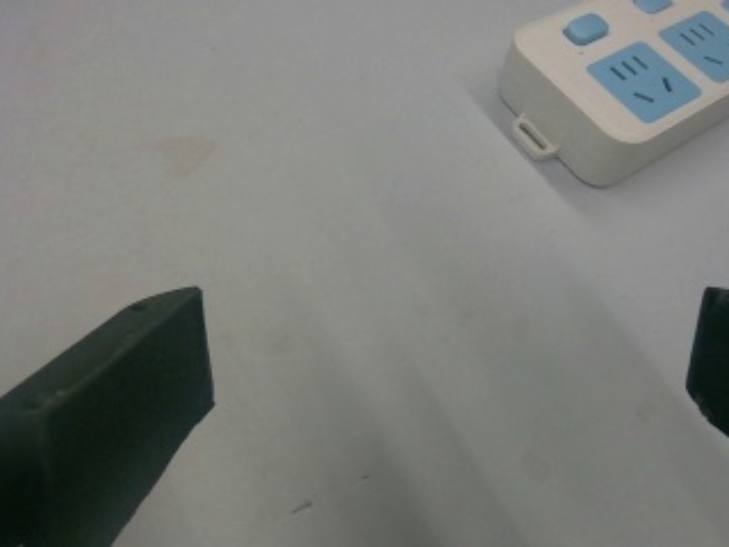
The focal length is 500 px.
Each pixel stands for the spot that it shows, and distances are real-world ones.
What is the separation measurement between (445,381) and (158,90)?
0.168m

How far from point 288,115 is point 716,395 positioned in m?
0.181

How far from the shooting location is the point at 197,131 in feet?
0.671

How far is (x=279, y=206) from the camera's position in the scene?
0.619ft

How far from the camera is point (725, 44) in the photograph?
19.2 centimetres

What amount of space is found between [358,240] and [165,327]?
10.9 centimetres

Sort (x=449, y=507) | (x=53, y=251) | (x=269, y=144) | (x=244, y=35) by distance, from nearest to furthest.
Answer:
(x=449, y=507) → (x=53, y=251) → (x=269, y=144) → (x=244, y=35)

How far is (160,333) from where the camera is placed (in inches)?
3.08

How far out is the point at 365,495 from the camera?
144mm

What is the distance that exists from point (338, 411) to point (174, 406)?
79 millimetres

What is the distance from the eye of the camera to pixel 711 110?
18.5cm

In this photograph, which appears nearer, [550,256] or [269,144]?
[550,256]

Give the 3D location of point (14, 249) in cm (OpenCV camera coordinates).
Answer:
(-12.0, -0.8, 18.0)

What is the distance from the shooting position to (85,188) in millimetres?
192

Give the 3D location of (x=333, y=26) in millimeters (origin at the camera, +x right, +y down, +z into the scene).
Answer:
(-14, -117, 235)

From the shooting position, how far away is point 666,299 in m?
0.172

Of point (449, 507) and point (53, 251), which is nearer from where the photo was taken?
point (449, 507)

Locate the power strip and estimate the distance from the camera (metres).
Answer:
(675, 78), 0.183 metres
